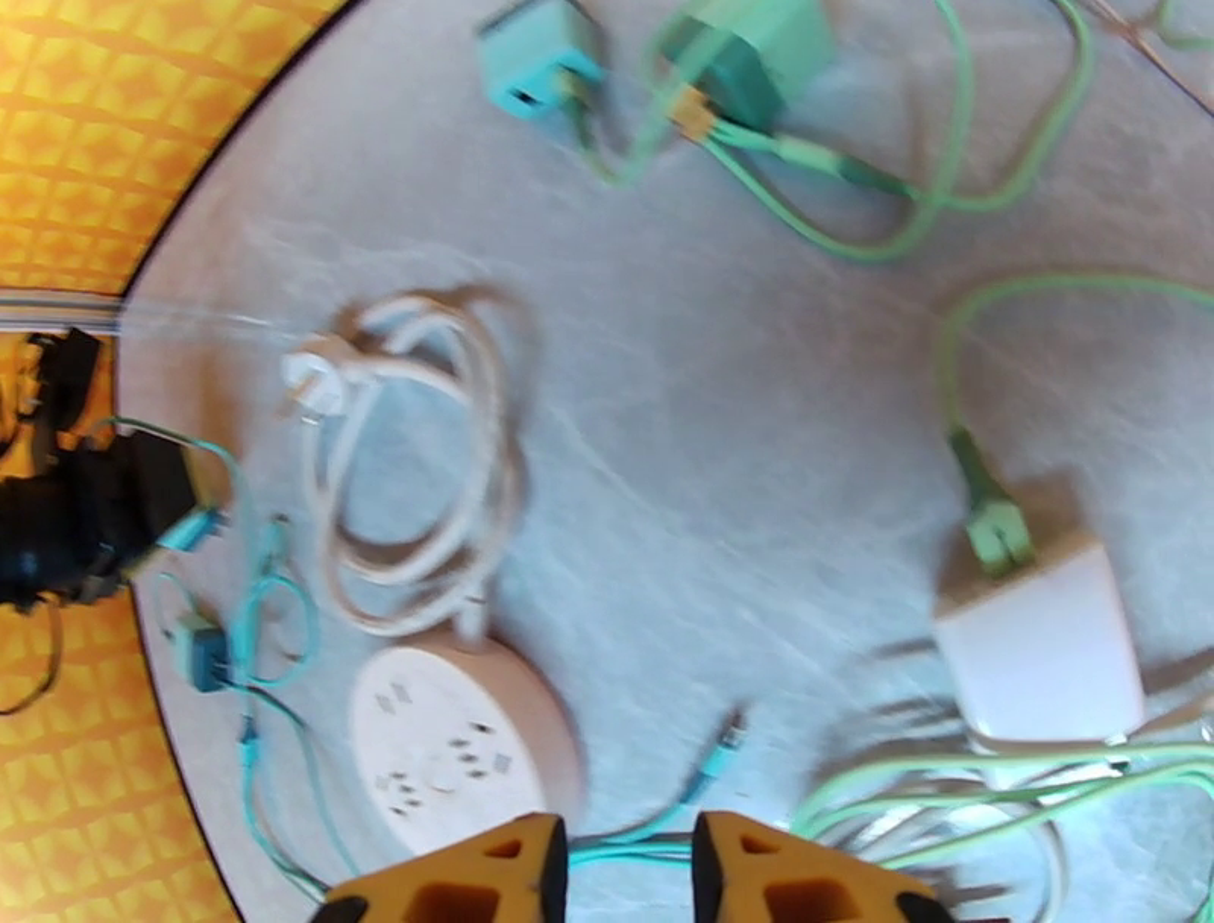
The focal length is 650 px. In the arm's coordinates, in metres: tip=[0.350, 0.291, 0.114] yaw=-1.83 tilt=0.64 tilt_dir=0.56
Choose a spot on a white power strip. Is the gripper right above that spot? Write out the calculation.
White power strip: pixel (465, 744)
Going straight down, the gripper lands at: (806, 646)
Gap right in the picture ≈ -0.108 m
Gap up in the picture ≈ -0.044 m
Picture right, in the arm's axes = (cos(yaw), sin(yaw)) = (cos(-1.83), sin(-1.83)) = (-0.256, -0.967)
Picture up, in the arm's axes = (-sin(yaw), cos(yaw)) = (0.967, -0.256)
Move = gap right · picture right + gap up · picture up = -0.108 · (-0.256, -0.967) + (-0.044) · (0.967, -0.256) = (-0.015, 0.116) m
New position = tip + move = (0.350, 0.291) + (-0.015, 0.116) = (0.335, 0.407) m
Length of the move = √((-0.015)² + 0.116²) = 0.117 m
Lined up (within 0.02 m)? 0.117 ≥ 0.02, so no
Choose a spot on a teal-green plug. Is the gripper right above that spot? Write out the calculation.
Teal-green plug: pixel (996, 527)
Going straight down, the gripper lands at: (806, 646)
Gap right in the picture ≈ 0.053 m
Gap up in the picture ≈ 0.038 m
Picture right, in the arm's axes = (cos(yaw), sin(yaw)) = (cos(-1.83), sin(-1.83)) = (-0.256, -0.967)
Picture up, in the arm's axes = (-sin(yaw), cos(yaw)) = (0.967, -0.256)
Move = gap right · picture right + gap up · picture up = 0.053 · (-0.256, -0.967) + 0.038 · (0.967, -0.256) = (0.023, -0.061) m
New position = tip + move = (0.350, 0.291) + (0.023, -0.061) = (0.373, 0.230) m
Length of the move = √(0.023² + (-0.061)²) = 0.065 m
Lined up (within 0.02 m)? 0.065 ≥ 0.02, so no
